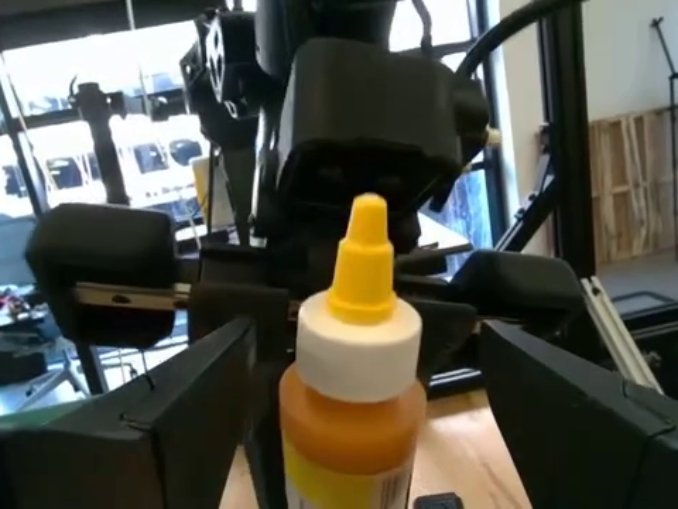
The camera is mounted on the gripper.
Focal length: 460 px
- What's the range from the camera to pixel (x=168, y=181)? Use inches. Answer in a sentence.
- It's 114.6 inches away.
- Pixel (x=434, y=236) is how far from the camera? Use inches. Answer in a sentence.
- The depth is 42.6 inches.
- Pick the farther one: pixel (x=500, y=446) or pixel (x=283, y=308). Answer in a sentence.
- Pixel (x=500, y=446) is the more distant one.
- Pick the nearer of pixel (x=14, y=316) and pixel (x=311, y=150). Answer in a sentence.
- It looks like pixel (x=311, y=150) is nearer.
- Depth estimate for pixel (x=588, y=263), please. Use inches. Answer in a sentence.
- I'd estimate 21.3 inches.
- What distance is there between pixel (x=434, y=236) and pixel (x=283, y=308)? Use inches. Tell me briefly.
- Around 38.4 inches, point to point.
